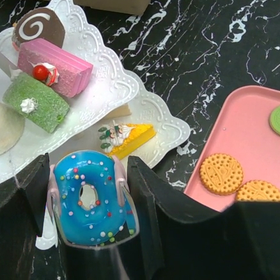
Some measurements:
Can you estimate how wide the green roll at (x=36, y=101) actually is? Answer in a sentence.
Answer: The width of the green roll at (x=36, y=101) is 3.3 cm.
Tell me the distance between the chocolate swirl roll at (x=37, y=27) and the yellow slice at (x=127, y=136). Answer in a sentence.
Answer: The chocolate swirl roll at (x=37, y=27) and the yellow slice at (x=127, y=136) are 16.6 cm apart.
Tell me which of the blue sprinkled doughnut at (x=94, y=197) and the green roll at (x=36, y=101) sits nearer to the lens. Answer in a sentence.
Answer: The blue sprinkled doughnut at (x=94, y=197) and the green roll at (x=36, y=101) differ in depth, and the closer of them is the blue sprinkled doughnut.
